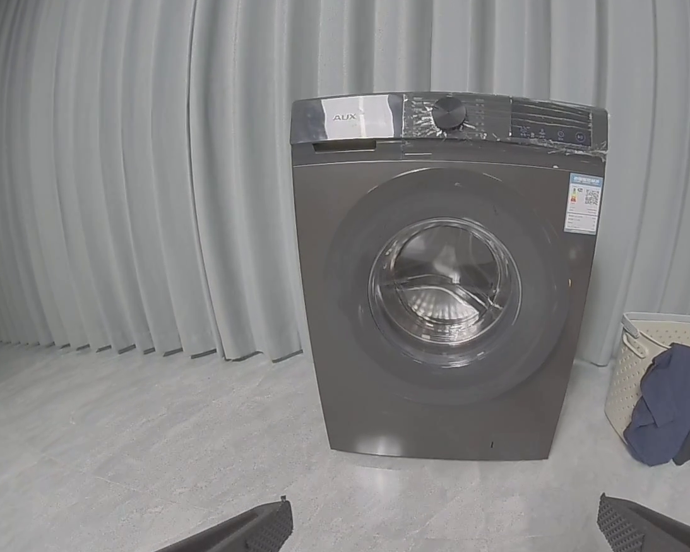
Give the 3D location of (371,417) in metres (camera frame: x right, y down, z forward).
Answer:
(0.054, 0.339, 0.751)

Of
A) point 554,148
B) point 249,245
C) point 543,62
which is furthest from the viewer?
point 249,245

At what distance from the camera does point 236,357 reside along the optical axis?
1430mm

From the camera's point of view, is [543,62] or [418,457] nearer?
[418,457]

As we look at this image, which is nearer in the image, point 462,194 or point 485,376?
point 462,194

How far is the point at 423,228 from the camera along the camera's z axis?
0.602 m

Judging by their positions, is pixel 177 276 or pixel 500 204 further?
pixel 177 276

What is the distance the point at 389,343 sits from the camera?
0.668 meters

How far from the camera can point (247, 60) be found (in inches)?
44.74

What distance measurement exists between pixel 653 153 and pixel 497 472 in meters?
1.253

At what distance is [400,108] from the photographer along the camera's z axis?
0.565 m

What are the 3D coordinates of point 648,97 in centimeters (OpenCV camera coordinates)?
(95.1, -68.0, 75.8)

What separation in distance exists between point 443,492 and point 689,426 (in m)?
0.684

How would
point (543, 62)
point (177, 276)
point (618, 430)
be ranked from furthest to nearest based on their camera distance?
point (177, 276) → point (543, 62) → point (618, 430)

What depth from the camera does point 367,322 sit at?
666mm

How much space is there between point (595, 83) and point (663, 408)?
102.0cm

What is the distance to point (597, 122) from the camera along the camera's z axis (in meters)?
0.459

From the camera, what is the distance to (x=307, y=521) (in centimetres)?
62.6

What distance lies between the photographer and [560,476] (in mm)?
599

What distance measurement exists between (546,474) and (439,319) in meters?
0.505

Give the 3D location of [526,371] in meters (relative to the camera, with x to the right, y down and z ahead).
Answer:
(0.354, 0.183, 0.564)

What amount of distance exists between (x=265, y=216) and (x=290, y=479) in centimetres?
91.3

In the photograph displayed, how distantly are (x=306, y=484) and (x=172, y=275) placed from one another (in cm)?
105.8
